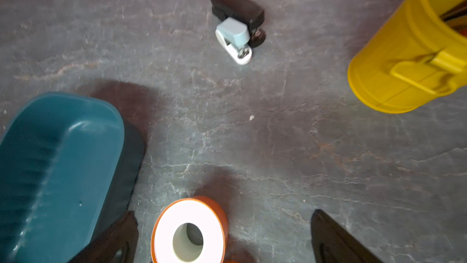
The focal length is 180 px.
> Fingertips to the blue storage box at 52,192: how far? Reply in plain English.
The Euclidean distance from the gripper fingertips to the blue storage box at 52,192 is 0.29 meters.
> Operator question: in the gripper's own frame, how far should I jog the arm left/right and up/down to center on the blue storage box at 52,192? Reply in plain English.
To line the gripper up with the blue storage box at 52,192 in its own frame, it should move 0.24 meters to the left and 0.11 meters down.
